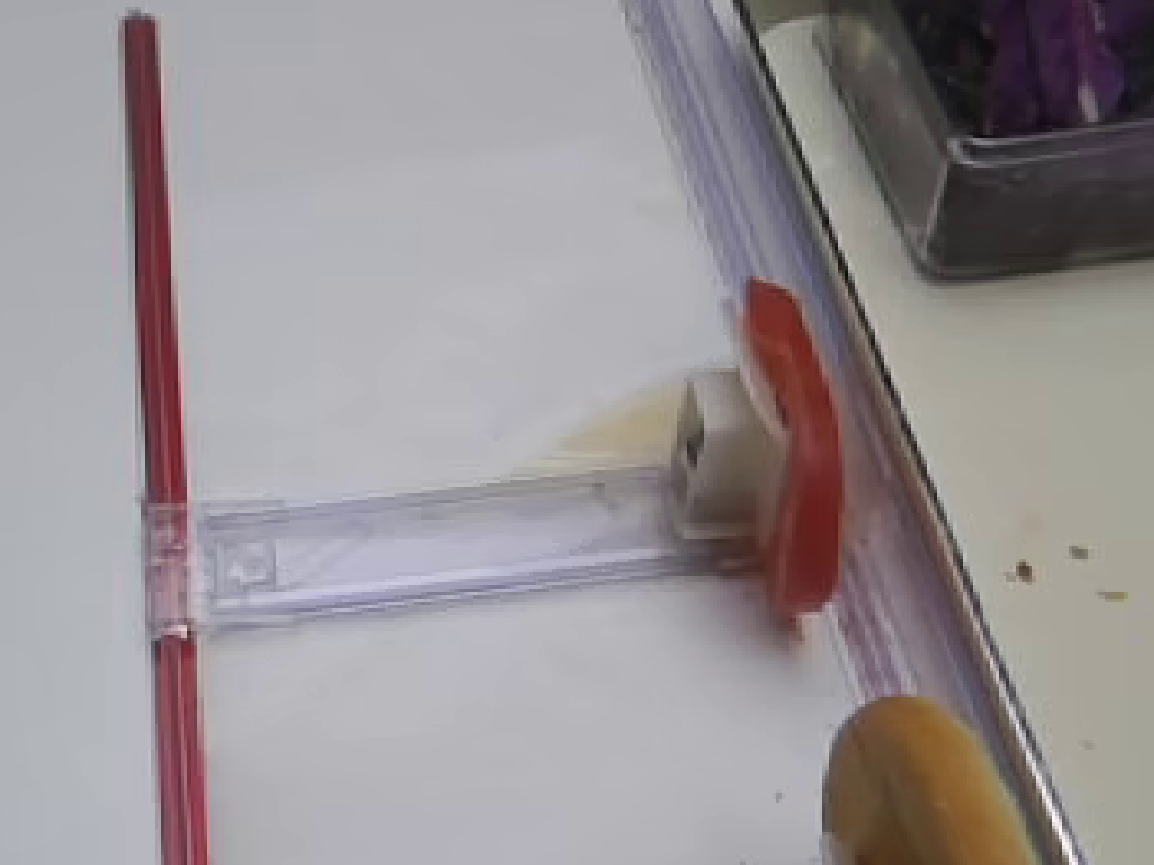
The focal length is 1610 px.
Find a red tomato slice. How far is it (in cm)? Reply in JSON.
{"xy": [803, 550], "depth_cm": 35.8}
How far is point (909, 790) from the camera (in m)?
0.273
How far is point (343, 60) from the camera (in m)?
0.516
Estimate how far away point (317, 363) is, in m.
0.445
